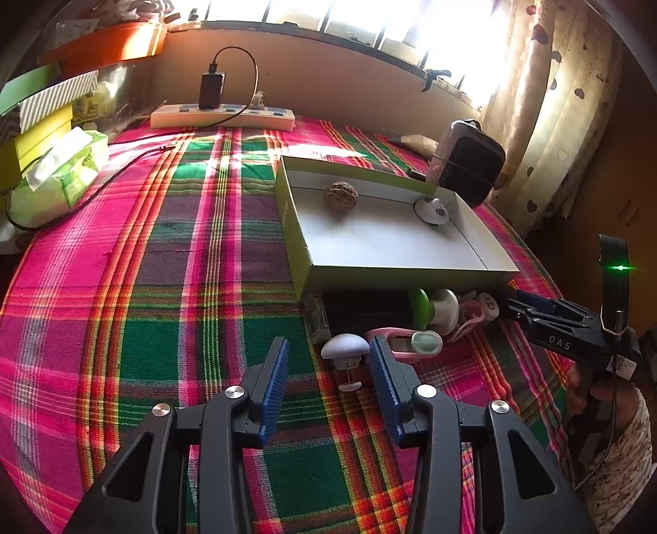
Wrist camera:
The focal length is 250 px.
> Which one's further back, the spot at 230,406 or the spot at 297,80? Format: JSON
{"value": "spot at 297,80"}
> I'm trying to tell which is farther from the camera, the spot at 387,117 or the spot at 382,217. Format: JSON
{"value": "spot at 387,117"}
> What depth does the camera see the spot at 336,84 at (cm)? Format: JSON
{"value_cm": 47.4}
> Where along the depth axis is the spot at 191,204, counting from the camera (cm)? Format: JSON
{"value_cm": 19.4}
> Could you work out the distance between the spot at 297,80 and the spot at 230,406 (cm)? Format: JSON
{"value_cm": 63.0}
> So is the spot at 173,261 further from the camera than 7 cm, would you say? Format: JSON
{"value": true}
